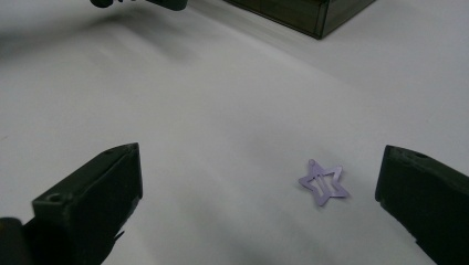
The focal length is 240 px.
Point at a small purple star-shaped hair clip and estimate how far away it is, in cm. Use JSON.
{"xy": [316, 172], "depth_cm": 15.0}
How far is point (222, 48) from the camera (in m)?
0.24
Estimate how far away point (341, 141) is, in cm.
16.2
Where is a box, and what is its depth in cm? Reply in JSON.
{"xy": [314, 17], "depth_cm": 22.5}
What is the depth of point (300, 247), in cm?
12.6
